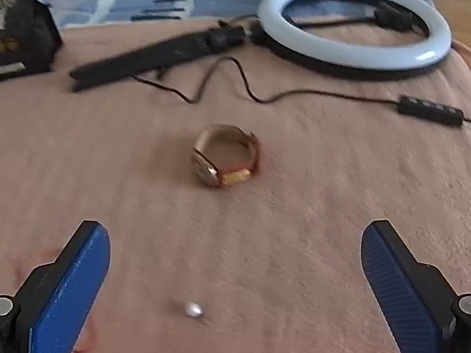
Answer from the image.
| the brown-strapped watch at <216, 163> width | 54 mm |
